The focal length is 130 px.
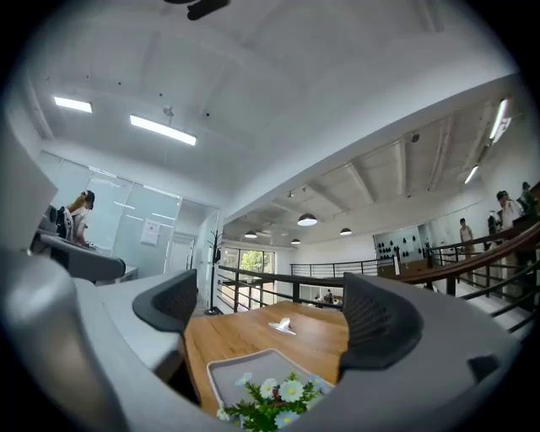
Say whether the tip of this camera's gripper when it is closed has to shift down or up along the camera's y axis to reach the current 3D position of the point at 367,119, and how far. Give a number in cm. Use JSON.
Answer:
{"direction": "up", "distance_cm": 99.9}

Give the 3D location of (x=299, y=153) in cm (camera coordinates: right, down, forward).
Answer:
(40.4, -80.6, 163.8)

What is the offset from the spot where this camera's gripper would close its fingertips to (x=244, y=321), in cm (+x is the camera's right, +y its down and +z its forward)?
(-15.2, 62.7, 54.8)

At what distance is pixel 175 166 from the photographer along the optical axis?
2696 mm

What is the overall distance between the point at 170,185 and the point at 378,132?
3.743 meters

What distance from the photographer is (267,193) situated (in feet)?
6.722

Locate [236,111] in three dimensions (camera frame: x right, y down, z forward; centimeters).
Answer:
(-68.5, -210.8, 221.9)

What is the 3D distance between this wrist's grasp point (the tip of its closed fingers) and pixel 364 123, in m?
1.598

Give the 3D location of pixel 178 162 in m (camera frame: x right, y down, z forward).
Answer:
(-2.322, -1.286, 2.739)

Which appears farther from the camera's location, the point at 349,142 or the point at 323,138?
the point at 323,138

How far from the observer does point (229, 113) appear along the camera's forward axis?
223.4cm

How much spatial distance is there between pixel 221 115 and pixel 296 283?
10.756 ft

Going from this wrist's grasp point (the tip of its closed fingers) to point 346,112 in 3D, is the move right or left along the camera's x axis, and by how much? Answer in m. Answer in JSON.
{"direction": "right", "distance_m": 0.913}

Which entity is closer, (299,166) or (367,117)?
(367,117)

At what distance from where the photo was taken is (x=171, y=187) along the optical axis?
253.6 centimetres

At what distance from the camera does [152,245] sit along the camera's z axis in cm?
198.9

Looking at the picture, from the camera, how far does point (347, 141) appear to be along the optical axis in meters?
1.096

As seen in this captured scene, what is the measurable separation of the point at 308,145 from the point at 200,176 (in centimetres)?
278.8

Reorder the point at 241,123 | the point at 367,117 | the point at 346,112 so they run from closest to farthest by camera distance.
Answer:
the point at 367,117, the point at 346,112, the point at 241,123

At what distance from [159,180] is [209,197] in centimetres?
128.8

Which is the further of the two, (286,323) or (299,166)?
(299,166)

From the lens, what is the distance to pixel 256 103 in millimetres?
2086

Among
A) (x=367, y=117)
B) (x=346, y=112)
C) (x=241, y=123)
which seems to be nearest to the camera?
(x=367, y=117)

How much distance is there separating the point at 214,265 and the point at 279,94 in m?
3.727

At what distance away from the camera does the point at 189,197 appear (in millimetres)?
2757

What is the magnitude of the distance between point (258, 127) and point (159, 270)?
12.092 feet

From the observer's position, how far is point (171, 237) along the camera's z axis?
2.273 metres
